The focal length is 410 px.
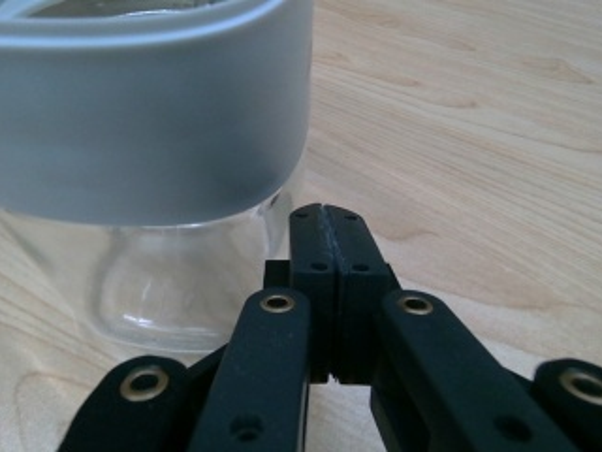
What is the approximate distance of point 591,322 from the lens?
0.146 meters

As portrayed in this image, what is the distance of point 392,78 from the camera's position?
0.783ft

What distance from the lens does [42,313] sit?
139 mm

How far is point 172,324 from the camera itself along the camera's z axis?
0.451 ft

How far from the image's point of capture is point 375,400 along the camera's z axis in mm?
78

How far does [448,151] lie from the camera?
19.9 centimetres

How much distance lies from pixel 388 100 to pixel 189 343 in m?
0.167

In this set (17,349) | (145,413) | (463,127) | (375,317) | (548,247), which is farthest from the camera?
(463,127)

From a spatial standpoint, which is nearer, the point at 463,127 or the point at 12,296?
the point at 12,296

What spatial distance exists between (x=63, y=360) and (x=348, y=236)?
0.103m

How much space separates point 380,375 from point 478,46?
258 mm

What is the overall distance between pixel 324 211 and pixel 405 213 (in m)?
0.065

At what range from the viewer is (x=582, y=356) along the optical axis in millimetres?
138

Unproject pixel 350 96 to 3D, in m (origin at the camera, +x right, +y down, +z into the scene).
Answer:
(0.027, -0.071, 0.225)

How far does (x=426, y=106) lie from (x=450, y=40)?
79 mm

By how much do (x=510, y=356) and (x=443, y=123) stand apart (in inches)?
4.85

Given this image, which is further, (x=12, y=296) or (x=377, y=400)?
(x=12, y=296)

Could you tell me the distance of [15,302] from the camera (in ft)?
0.464

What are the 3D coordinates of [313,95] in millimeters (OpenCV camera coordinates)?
(7, -72, 226)

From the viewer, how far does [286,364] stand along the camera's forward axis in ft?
0.191

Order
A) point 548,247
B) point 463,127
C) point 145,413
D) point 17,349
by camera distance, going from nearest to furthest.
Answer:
point 145,413 → point 17,349 → point 548,247 → point 463,127

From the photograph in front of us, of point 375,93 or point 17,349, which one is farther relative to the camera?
point 375,93

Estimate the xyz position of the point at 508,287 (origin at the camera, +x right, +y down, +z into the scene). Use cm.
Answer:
(7.7, 2.3, 15.3)
